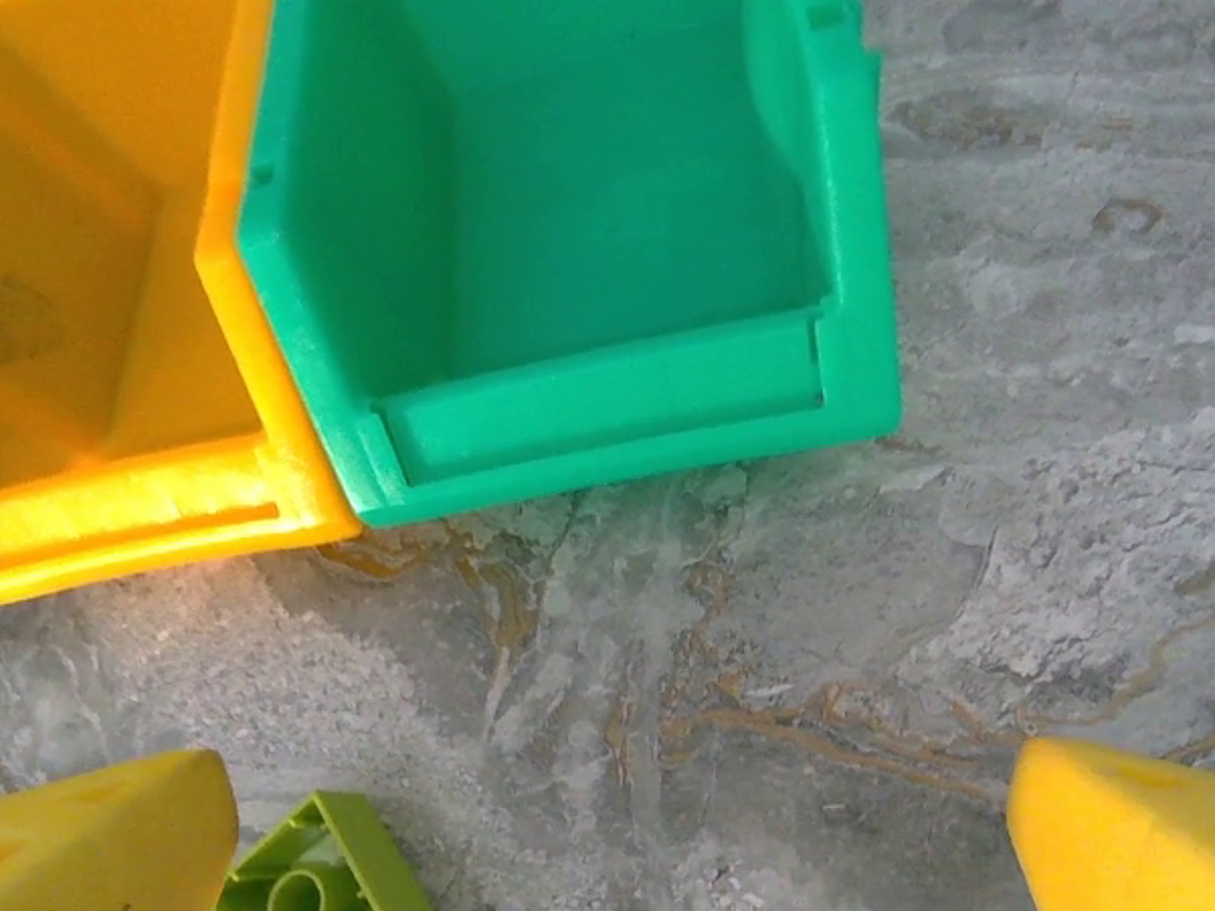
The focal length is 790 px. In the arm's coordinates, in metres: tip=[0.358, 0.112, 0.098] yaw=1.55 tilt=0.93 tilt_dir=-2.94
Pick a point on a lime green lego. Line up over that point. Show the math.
Lime green lego: pixel (326, 897)
Spot straight below the gripper: (734, 819)
Error right in the picture ≈ -0.080 m
Error up in the picture ≈ -0.014 m
Picture right, in the arm's axes = (cos(yaw), sin(yaw)) = (cos(1.55), sin(1.55)) = (0.021, 1.000)
Picture up, in the arm's axes = (-sin(yaw), cos(yaw)) = (-1.000, 0.021)
Move = error right × picture right + error up × picture up = -0.080 × (0.021, 1.000) + (-0.014) × (-1.000, 0.021) = (0.012, -0.080) m
Target = tip + move = (0.358, 0.112) + (0.012, -0.080) = (0.370, 0.032) m
Distance to move = √(0.012² + (-0.080)²) = 0.081 m
Already lined up (within 0.02 m)? 0.081 ≥ 0.02, so no
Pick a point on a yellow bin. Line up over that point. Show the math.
Yellow bin: pixel (108, 344)
Spot straight below the gripper: (734, 819)
Error right in the picture ≈ -0.195 m
Error up in the picture ≈ 0.151 m
Picture right, in the arm's axes = (cos(yaw), sin(yaw)) = (cos(1.55), sin(1.55)) = (0.021, 1.000)
Picture up, in the arm's axes = (-sin(yaw), cos(yaw)) = (-1.000, 0.021)
Move = error right × picture right + error up × picture up = -0.195 × (0.021, 1.000) + 0.151 × (-1.000, 0.021) = (-0.155, -0.192) m
Target = tip + move = (0.358, 0.112) + (-0.155, -0.192) = (0.203, -0.080) m
Distance to move = √((-0.155)² + (-0.192)²) = 0.247 m
Already lined up (within 0.02 m)? 0.247 ≥ 0.02, so no
